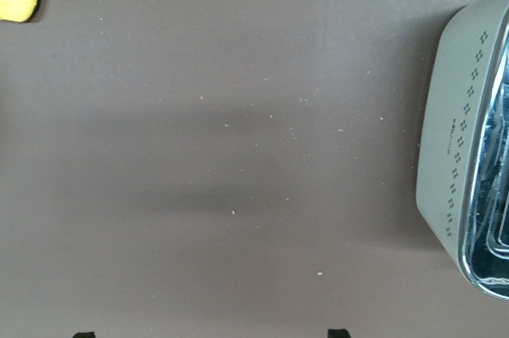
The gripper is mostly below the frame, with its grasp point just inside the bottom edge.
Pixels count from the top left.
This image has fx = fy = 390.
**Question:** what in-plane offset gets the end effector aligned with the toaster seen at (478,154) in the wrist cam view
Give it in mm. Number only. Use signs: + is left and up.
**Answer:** [-189, 76]

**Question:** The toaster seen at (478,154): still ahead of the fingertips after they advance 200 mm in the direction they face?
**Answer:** Nope.

